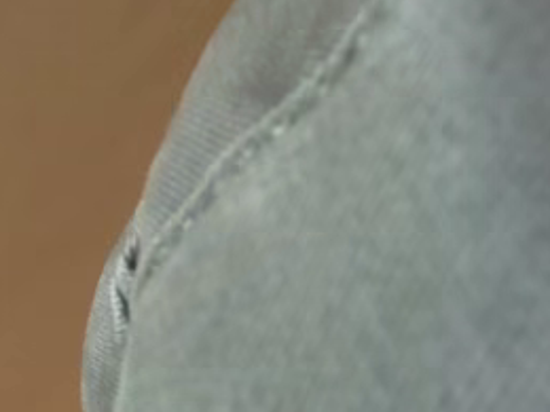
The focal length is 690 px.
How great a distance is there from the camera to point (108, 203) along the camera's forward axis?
388 mm

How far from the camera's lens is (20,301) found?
40.8cm

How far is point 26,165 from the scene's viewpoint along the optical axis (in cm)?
35.2

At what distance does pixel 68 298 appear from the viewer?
42.3 cm

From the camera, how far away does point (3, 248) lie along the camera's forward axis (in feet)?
1.241

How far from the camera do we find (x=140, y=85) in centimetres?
35.0

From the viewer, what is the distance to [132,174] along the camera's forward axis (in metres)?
0.381

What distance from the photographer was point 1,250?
0.379 metres

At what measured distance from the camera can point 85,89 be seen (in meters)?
0.339
